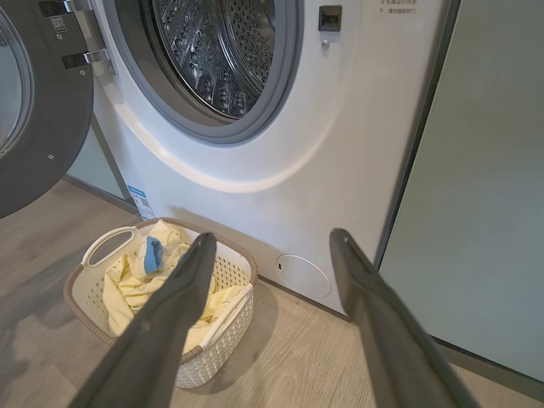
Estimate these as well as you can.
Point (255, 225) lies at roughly forty-nine centimetres from the camera.
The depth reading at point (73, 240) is seventy-seven centimetres.
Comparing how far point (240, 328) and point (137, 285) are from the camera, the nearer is point (240, 328).
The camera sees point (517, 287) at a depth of thirty centimetres.
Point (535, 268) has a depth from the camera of twenty-eight centimetres.
